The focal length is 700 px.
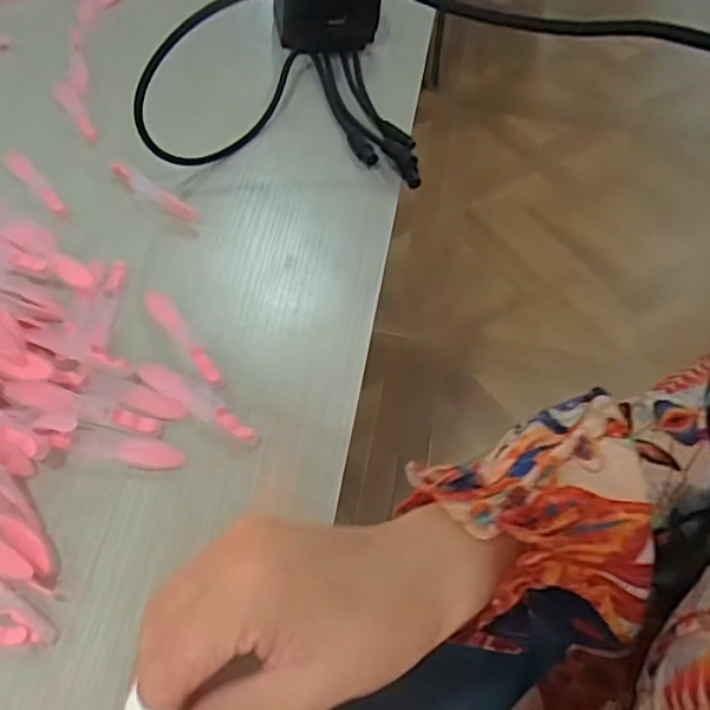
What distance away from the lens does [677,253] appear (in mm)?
1543

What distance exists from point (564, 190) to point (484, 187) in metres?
0.182

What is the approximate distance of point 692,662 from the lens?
0.259 m

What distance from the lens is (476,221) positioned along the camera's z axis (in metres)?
1.532

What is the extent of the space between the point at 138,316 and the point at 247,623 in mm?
211

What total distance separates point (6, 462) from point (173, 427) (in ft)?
0.268

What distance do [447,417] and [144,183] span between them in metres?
0.878

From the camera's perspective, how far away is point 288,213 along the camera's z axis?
449 millimetres

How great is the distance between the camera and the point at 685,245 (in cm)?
155.7

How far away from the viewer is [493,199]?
1563 mm

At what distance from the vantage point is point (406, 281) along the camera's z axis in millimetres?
1394

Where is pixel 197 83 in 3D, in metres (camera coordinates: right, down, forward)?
(-0.119, -0.204, 0.520)

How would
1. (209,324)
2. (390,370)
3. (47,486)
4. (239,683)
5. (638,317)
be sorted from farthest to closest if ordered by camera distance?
(638,317)
(390,370)
(209,324)
(47,486)
(239,683)

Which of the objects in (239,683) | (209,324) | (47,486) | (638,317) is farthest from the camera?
(638,317)

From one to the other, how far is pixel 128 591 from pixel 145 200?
0.245 m

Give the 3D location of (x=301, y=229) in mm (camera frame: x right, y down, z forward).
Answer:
(-35, -79, 441)

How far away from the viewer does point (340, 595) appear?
23.9 cm

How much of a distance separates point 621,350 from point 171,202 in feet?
3.717

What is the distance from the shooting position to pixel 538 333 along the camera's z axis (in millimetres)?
1362

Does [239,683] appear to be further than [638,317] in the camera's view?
No

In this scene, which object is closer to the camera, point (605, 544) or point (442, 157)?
point (605, 544)

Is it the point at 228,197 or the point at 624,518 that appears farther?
the point at 228,197

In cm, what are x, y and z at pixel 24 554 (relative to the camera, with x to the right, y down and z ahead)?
(-14.8, 8.9, 29.5)
